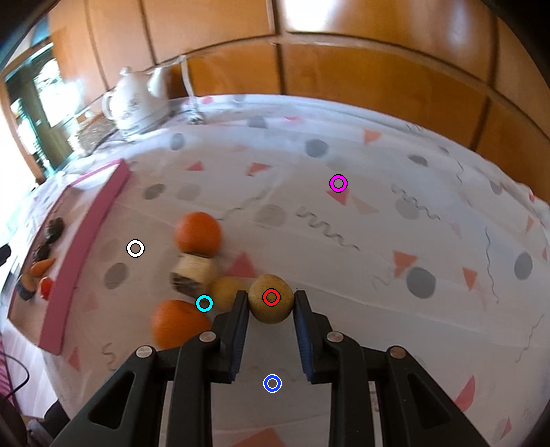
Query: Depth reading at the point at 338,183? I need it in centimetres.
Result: About 21.8 cm.
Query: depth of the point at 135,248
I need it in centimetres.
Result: 18.3 cm or so.
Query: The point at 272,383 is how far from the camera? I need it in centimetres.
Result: The camera is 11.2 cm from the point at 272,383.
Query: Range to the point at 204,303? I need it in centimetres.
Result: Approximately 14.7 cm.
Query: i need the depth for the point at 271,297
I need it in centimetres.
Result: Depth: 10.6 cm.
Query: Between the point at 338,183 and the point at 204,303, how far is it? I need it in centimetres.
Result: Roughly 18.0 cm.
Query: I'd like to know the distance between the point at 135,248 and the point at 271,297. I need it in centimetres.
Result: Somewhere around 15.9 cm.
